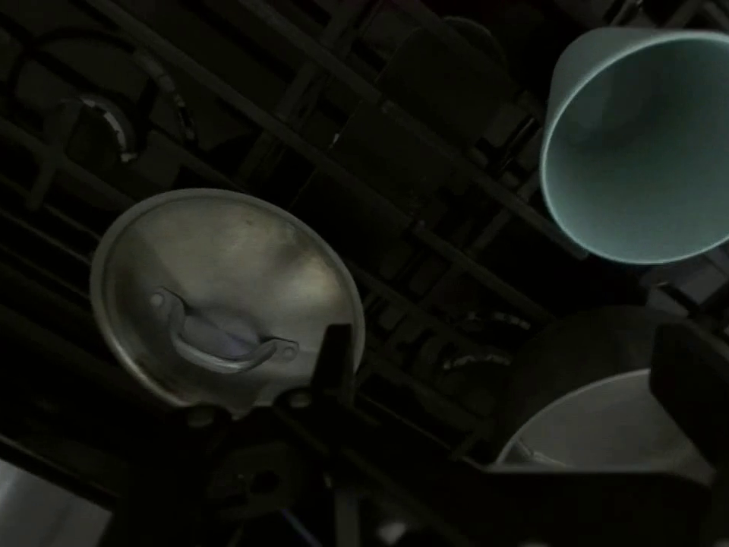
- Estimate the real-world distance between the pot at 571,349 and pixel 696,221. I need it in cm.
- The distance is about 12 cm.
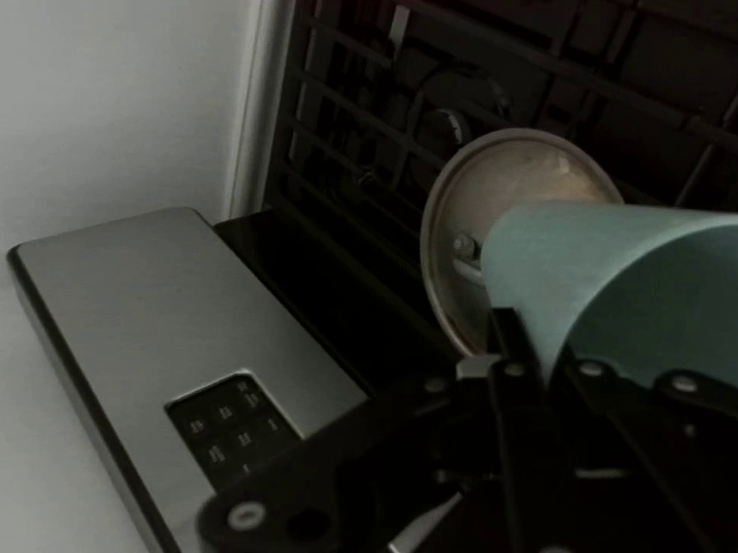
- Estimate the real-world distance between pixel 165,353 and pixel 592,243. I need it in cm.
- The distance is about 43 cm.
